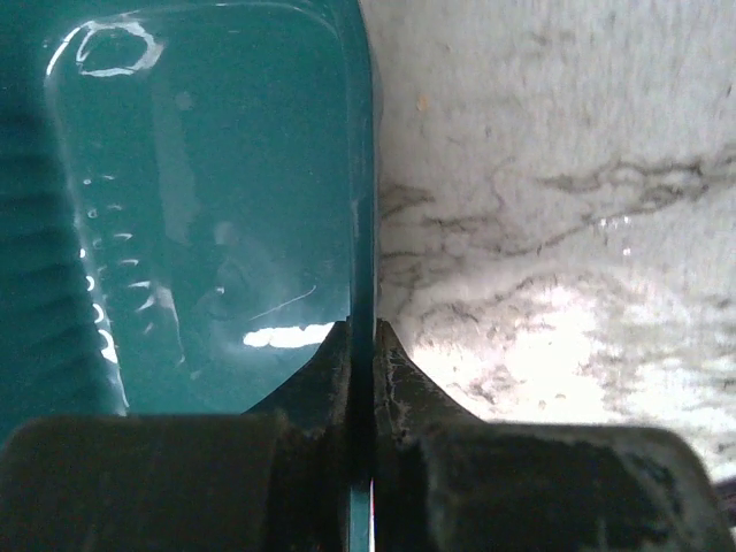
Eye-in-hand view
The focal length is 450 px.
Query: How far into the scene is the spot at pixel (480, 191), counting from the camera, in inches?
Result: around 6.8 inches
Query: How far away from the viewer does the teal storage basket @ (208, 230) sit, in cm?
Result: around 19.6 centimetres
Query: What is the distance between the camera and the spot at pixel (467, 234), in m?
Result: around 0.179 metres
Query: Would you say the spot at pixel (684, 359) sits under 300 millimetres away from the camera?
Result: yep
